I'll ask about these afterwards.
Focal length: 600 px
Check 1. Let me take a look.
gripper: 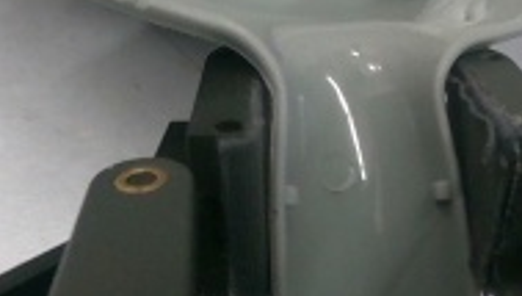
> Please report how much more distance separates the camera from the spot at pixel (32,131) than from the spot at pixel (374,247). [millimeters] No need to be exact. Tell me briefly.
It's 31 millimeters farther away.
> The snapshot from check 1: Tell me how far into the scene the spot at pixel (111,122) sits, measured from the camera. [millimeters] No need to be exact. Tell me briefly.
Its depth is about 115 millimeters.
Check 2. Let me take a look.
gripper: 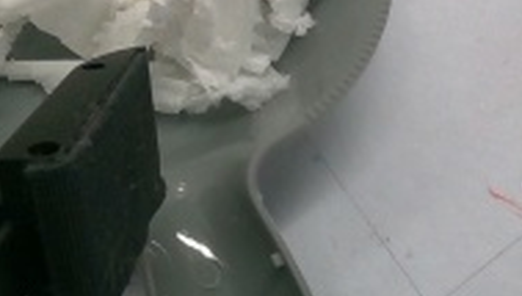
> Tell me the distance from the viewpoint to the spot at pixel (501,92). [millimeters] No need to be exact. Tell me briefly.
178 millimeters from the camera.
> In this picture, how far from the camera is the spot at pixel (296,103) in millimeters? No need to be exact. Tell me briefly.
The spot at pixel (296,103) sits about 150 millimeters away.
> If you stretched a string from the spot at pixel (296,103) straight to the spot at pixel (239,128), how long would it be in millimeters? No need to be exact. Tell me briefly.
Close to 16 millimeters.
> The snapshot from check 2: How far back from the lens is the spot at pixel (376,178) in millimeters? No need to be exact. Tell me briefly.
Close to 158 millimeters.
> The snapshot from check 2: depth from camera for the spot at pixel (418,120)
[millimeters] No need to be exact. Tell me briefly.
Its depth is about 169 millimeters.
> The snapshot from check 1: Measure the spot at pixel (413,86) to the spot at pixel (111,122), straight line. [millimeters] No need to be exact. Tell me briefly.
Just about 57 millimeters.
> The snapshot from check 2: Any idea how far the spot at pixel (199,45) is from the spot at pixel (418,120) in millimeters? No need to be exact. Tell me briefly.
About 66 millimeters, straight-line.
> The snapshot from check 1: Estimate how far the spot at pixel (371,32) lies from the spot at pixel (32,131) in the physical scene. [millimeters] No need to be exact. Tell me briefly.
I get 63 millimeters.
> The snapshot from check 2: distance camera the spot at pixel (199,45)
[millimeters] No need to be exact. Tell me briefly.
It's about 146 millimeters away.
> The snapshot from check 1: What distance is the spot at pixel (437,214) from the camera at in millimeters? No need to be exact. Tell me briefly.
83 millimeters from the camera.
